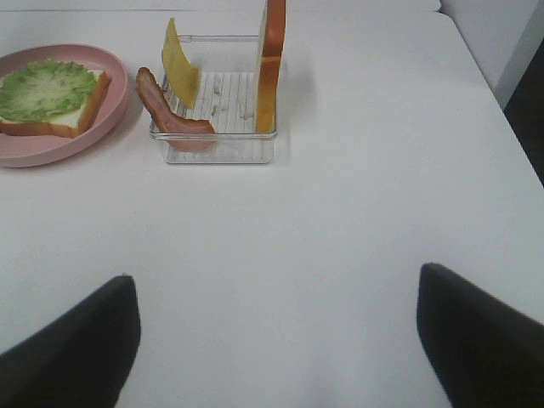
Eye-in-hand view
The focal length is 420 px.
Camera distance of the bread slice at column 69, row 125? approx. 48.3 cm
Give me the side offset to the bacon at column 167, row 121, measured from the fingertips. left by 10.5 cm
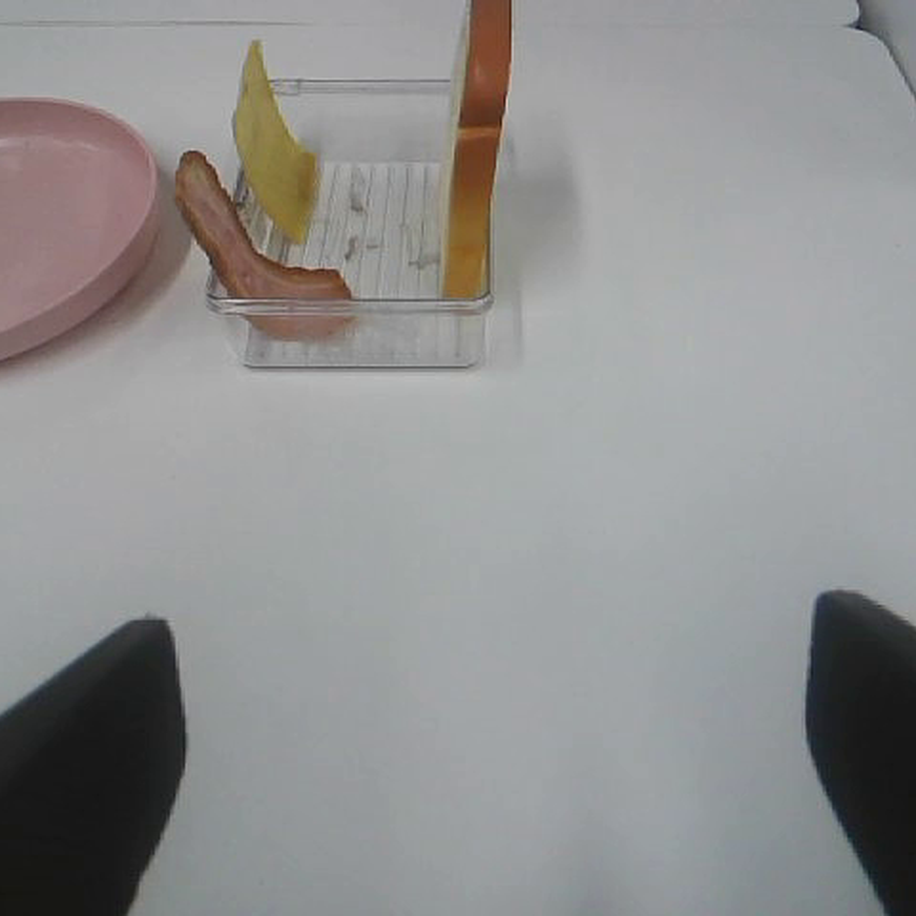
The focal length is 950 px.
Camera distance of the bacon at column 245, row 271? approx. 45.2 cm
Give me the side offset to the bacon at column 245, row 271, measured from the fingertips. left by 10.5 cm
